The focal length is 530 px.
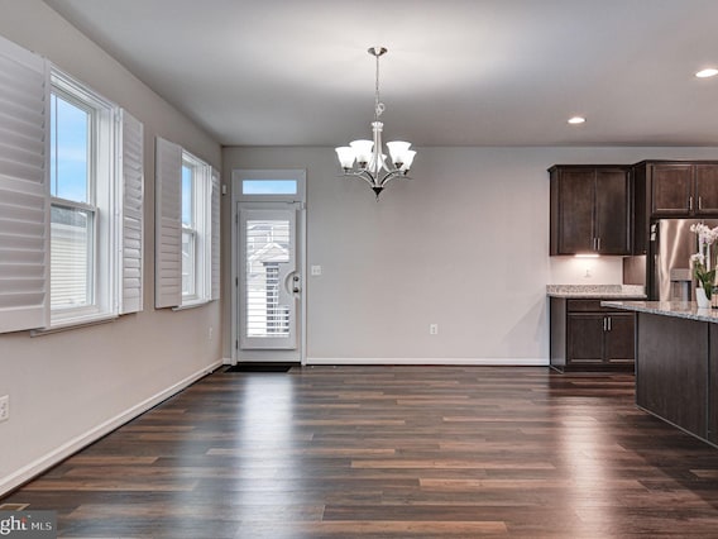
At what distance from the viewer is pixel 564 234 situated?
19.5 ft

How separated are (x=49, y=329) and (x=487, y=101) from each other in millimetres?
3703

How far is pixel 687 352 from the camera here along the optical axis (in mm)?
3590

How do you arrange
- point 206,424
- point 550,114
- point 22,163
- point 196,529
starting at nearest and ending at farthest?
1. point 196,529
2. point 22,163
3. point 206,424
4. point 550,114

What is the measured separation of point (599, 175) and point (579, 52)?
2736mm

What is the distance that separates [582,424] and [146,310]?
3.43 metres

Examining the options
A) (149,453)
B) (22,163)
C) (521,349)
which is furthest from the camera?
(521,349)

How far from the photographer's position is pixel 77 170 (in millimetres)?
3419

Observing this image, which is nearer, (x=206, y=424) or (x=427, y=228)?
(x=206, y=424)

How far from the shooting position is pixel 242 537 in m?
2.22

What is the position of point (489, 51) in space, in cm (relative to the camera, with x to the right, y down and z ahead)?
(87, -145, 351)

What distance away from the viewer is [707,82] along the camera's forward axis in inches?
158

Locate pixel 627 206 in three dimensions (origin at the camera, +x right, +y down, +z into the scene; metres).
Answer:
(3.04, -0.71, 5.91)

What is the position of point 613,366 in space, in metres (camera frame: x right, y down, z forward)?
(2.77, 1.05, 5.68)

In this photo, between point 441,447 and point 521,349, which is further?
point 521,349

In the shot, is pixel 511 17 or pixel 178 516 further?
pixel 511 17

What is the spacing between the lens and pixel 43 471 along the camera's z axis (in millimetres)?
2926

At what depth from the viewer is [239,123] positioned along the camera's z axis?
17.5 ft

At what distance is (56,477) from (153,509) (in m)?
0.76

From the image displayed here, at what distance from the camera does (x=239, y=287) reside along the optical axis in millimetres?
6376

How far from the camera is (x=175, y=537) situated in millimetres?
2232

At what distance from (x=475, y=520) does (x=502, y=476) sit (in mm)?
554

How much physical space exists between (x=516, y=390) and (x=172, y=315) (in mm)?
3223
